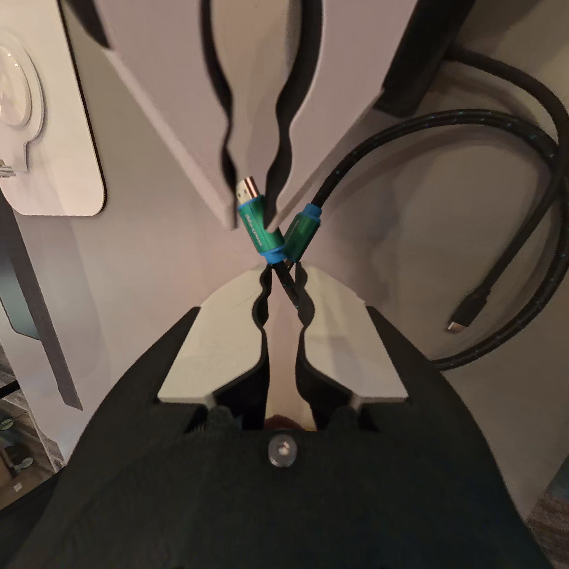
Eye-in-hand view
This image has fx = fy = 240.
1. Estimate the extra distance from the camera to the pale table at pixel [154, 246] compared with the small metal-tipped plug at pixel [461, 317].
about 7.9 cm
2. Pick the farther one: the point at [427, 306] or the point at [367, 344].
the point at [427, 306]
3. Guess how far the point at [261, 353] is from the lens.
about 7.4 cm
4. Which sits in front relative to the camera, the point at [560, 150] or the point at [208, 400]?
the point at [208, 400]
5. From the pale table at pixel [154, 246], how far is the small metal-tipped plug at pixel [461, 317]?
about 26.7 cm
